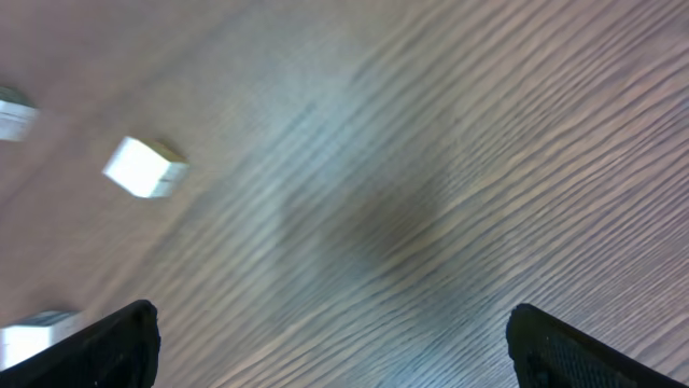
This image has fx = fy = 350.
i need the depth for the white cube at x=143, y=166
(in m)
In camera coordinates, the white cube at x=143, y=166 has a depth of 0.233 metres.

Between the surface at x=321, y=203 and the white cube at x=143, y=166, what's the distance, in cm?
A straight line from the surface at x=321, y=203 to the white cube at x=143, y=166 would be 12.3 centimetres long.

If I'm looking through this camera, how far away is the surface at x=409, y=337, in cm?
The surface at x=409, y=337 lies at roughly 26.1 centimetres from the camera.

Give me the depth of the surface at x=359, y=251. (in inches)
The surface at x=359, y=251 appears at a camera distance of 10.2 inches.

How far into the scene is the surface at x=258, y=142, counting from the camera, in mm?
From where the picture was taken, the surface at x=258, y=142 is about 259 millimetres away.

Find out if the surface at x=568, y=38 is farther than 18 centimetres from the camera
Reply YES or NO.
YES

